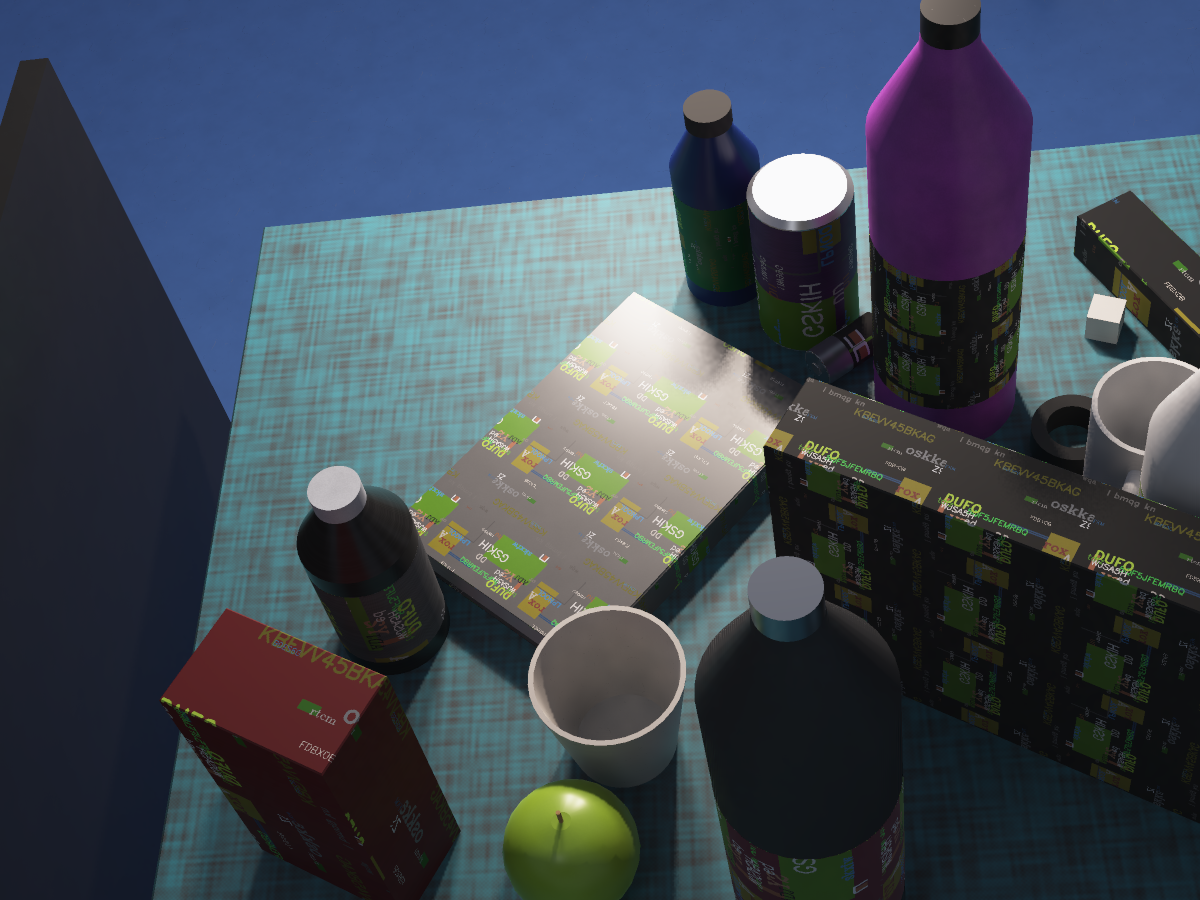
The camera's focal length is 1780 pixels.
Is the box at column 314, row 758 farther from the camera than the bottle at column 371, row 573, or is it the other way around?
the bottle
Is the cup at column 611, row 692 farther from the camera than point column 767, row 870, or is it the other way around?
the cup at column 611, row 692
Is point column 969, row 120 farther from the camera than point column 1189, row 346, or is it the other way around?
point column 1189, row 346
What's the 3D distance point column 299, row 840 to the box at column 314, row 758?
13.0 centimeters
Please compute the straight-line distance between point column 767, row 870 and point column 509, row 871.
17.1 centimeters
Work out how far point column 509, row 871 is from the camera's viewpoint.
93.2 centimeters
